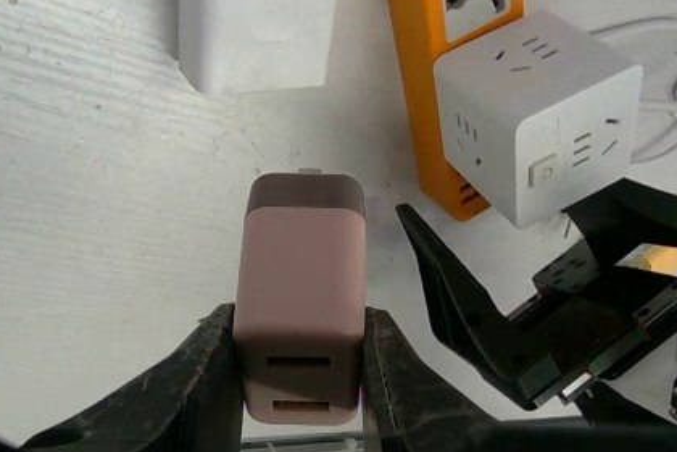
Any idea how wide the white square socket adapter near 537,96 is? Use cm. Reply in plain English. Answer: The estimated width of the white square socket adapter near 537,96 is 8.7 centimetres.
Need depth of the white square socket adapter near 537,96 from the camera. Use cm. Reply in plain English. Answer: The distance between the lens and the white square socket adapter near 537,96 is 23.6 centimetres.
